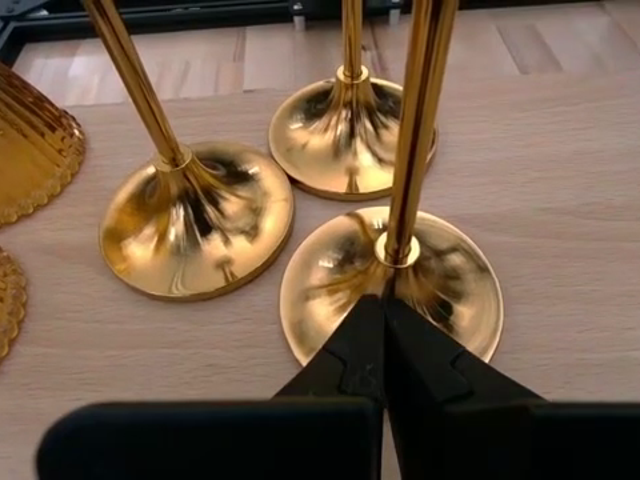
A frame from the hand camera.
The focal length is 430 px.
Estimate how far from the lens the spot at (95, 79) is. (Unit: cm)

45.9 cm, roughly.

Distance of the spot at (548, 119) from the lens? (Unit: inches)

About 7.1 in from the camera.

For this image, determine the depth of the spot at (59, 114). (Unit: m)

About 0.180 m from the camera.

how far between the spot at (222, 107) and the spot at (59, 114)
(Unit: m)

Looks like 0.064 m.

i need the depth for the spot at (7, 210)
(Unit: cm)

Estimated at 16.0 cm.

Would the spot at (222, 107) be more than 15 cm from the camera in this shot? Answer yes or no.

Yes.

